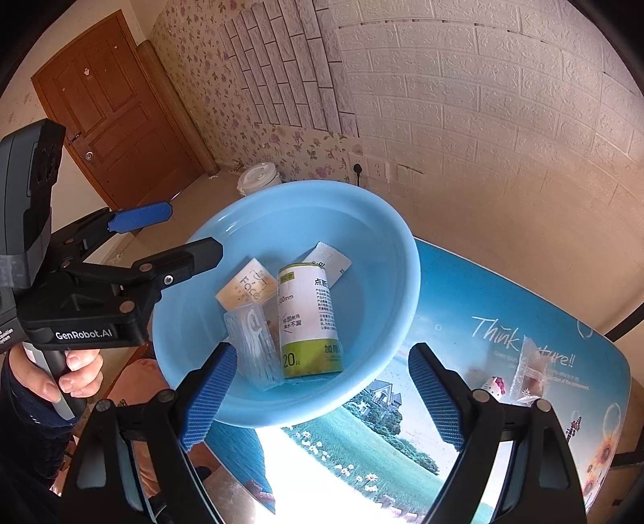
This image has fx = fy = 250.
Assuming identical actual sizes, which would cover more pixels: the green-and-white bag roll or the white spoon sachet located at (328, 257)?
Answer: the green-and-white bag roll
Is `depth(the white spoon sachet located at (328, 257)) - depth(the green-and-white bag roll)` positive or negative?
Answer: positive
